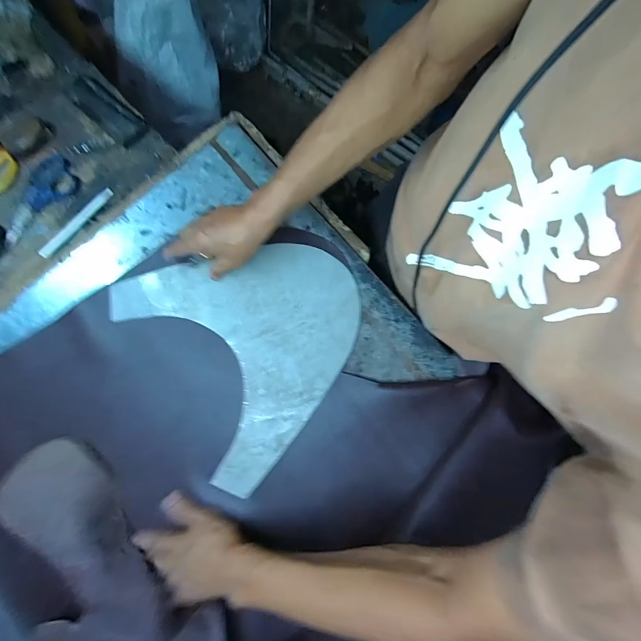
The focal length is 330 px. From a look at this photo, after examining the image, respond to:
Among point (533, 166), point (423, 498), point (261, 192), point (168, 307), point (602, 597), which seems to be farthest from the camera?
point (168, 307)

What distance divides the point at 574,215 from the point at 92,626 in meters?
0.631

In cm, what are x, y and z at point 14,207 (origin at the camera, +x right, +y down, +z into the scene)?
(-47.7, -17.7, 50.1)

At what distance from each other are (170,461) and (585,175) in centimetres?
51.9

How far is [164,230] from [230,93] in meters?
1.225

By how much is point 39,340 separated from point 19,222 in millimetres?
198

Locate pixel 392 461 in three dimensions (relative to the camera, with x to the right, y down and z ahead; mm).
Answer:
(96, 190, 446)

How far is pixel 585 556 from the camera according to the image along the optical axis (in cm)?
18.7

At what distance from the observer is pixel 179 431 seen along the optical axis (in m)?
0.461

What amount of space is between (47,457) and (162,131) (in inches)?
39.45

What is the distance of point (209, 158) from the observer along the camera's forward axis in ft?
1.614

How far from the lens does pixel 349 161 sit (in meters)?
0.359

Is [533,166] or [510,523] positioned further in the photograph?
[510,523]

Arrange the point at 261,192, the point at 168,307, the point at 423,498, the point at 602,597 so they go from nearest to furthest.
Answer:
the point at 602,597 < the point at 261,192 < the point at 423,498 < the point at 168,307

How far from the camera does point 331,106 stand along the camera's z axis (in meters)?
0.337

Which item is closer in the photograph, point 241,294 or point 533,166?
point 533,166

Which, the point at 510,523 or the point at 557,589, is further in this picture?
the point at 510,523

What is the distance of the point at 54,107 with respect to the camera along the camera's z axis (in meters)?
0.529

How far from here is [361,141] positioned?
34.2 centimetres

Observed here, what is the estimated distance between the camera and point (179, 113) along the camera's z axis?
40.72 inches

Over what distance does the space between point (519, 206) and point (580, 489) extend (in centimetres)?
19.4

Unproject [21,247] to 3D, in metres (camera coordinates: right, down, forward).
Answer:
(-0.459, -0.112, 0.495)

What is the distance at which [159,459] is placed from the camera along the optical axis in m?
0.448
